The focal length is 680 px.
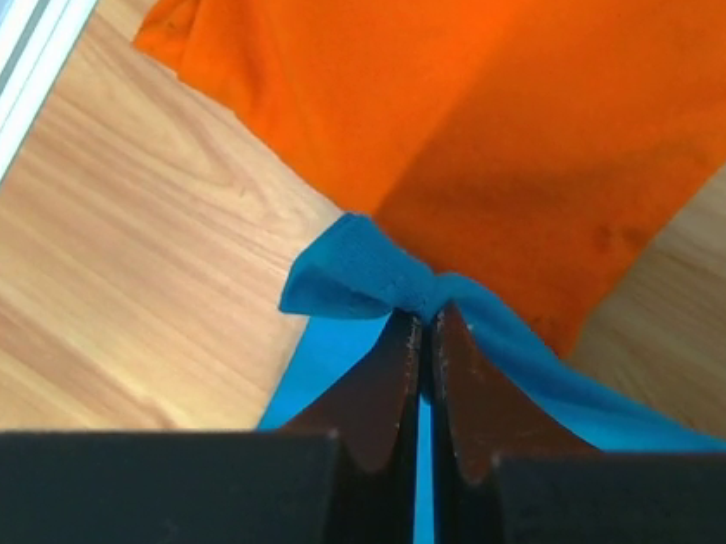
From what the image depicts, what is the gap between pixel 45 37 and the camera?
0.906ft

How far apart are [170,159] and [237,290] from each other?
60 millimetres

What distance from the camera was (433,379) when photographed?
0.341 feet

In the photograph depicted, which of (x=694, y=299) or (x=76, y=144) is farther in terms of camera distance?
(x=76, y=144)

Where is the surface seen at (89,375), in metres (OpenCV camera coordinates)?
(-0.119, 0.045, 0.310)

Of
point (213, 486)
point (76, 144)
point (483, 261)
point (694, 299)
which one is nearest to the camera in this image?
point (213, 486)

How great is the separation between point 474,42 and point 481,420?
0.165m

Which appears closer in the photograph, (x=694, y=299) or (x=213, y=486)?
(x=213, y=486)

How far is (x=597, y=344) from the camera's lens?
270mm

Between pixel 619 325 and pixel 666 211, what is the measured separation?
0.061 meters

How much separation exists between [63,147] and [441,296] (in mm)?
201

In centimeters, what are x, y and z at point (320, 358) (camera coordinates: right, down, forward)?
(-1.7, 3.4, 27.8)

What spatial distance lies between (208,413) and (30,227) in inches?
4.28

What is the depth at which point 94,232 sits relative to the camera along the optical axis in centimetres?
29.2

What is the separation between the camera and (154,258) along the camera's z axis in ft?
0.952

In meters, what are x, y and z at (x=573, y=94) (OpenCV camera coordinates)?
(0.070, -0.059, 0.216)

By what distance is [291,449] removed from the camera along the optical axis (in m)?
0.035

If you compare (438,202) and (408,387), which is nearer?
(408,387)

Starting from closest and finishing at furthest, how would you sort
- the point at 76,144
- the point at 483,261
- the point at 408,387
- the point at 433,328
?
the point at 408,387
the point at 433,328
the point at 483,261
the point at 76,144

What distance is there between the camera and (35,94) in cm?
28.2

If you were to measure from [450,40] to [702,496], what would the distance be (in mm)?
207

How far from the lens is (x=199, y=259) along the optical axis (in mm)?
287

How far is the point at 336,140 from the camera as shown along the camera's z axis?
0.760ft
